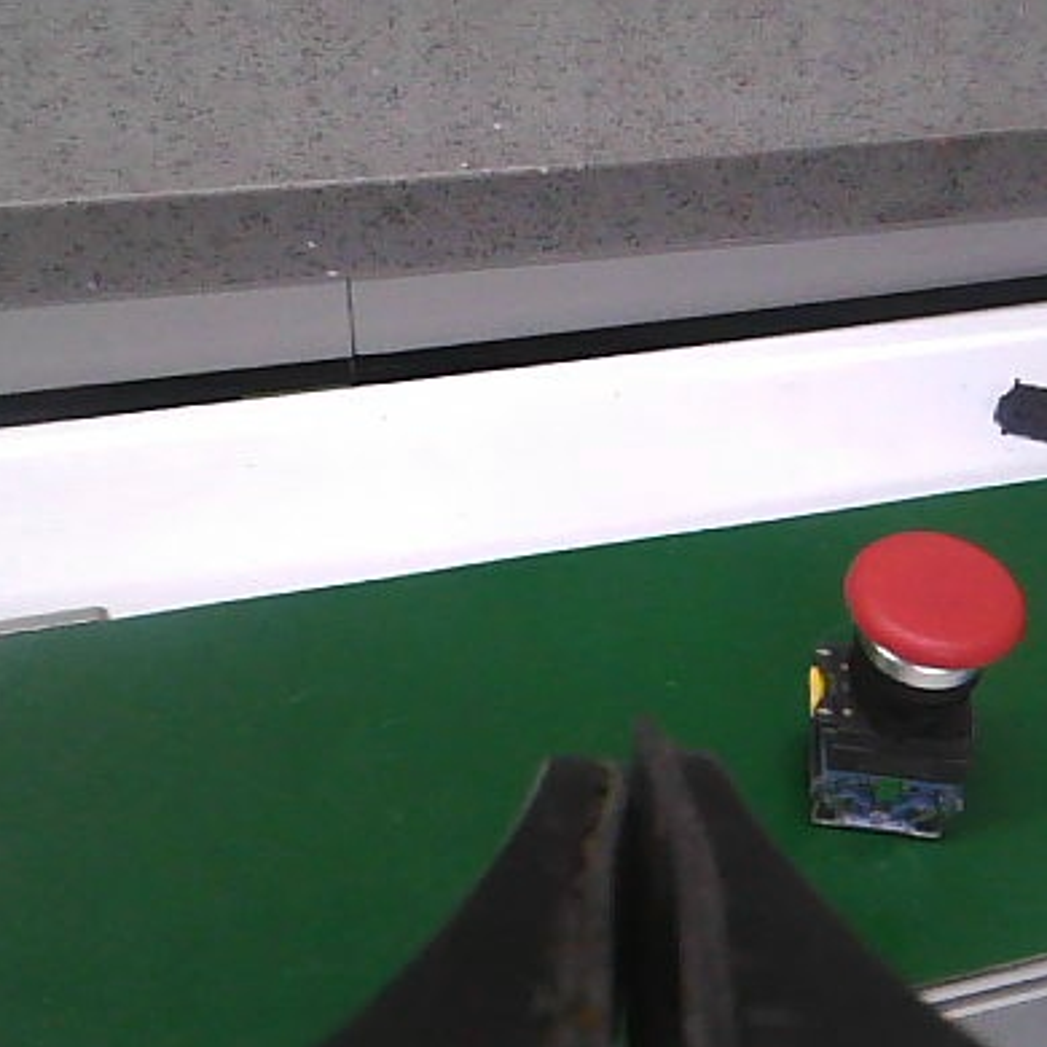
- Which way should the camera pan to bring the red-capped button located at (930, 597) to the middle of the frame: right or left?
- Right
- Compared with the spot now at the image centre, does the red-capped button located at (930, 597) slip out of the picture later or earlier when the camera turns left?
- Earlier
